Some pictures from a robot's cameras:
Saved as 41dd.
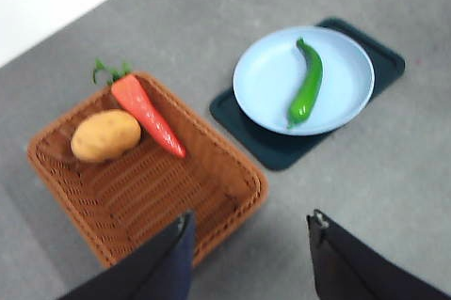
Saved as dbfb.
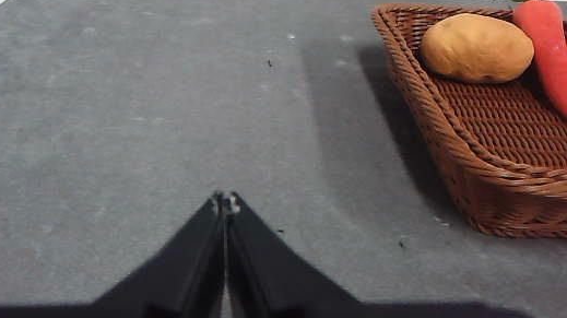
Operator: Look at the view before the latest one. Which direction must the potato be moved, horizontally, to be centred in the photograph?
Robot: right
